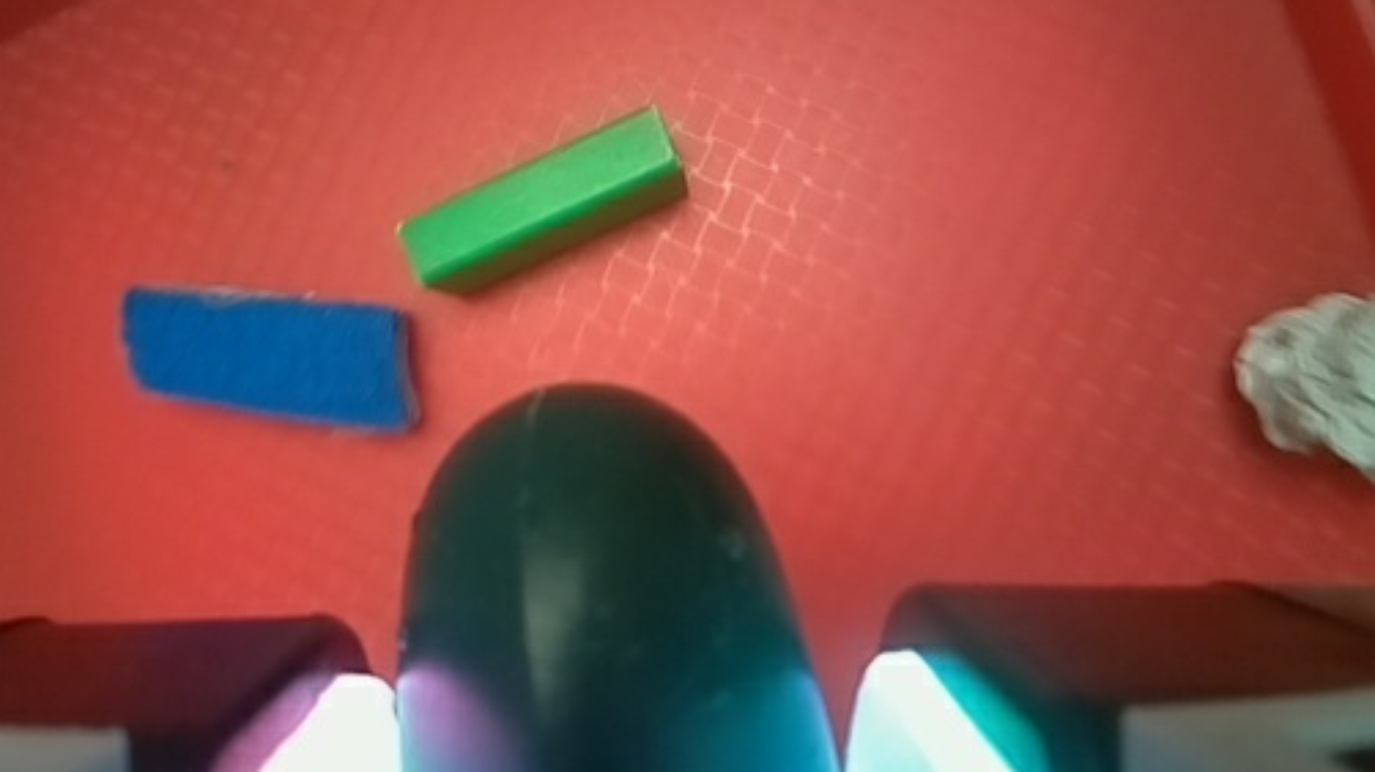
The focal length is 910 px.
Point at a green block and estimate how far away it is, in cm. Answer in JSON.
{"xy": [543, 195], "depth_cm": 19.5}
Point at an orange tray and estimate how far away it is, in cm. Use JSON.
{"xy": [1077, 34], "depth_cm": 20.4}
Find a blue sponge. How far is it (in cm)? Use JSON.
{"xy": [272, 359], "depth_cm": 21.4}
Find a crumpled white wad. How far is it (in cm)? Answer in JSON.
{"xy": [1370, 387], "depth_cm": 16.9}
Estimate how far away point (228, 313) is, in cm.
21.5
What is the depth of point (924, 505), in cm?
20.9
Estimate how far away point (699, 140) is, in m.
0.214
